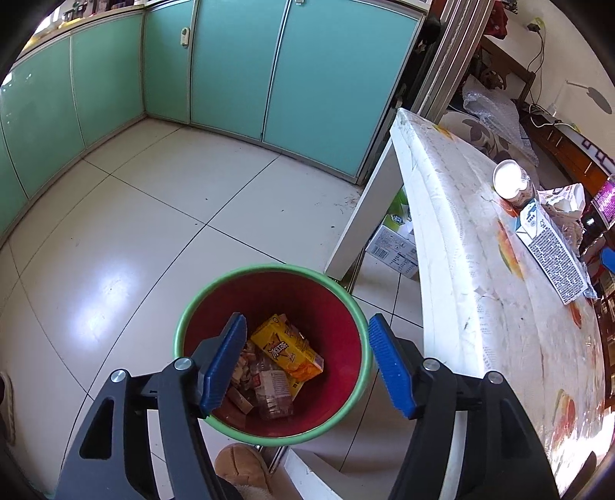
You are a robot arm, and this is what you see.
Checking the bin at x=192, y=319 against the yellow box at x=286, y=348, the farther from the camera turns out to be the yellow box.
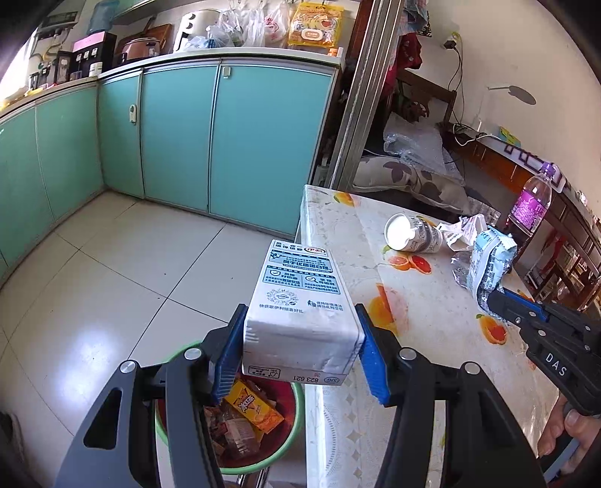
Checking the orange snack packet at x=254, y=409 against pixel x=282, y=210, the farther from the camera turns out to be pixel x=282, y=210.
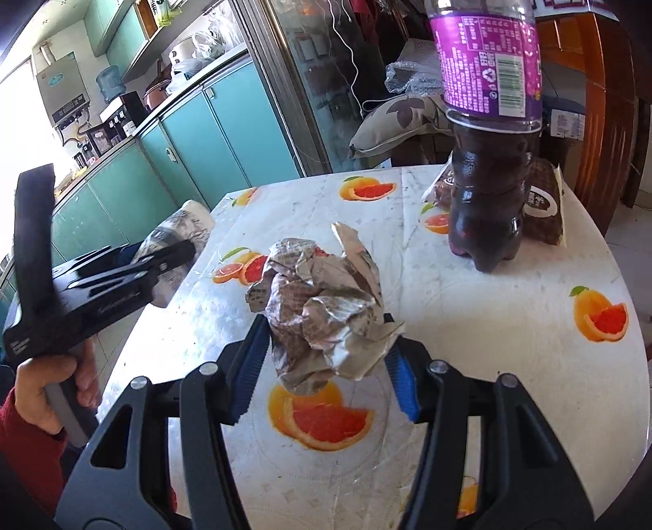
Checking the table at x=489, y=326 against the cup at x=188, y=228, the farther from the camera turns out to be the cup.
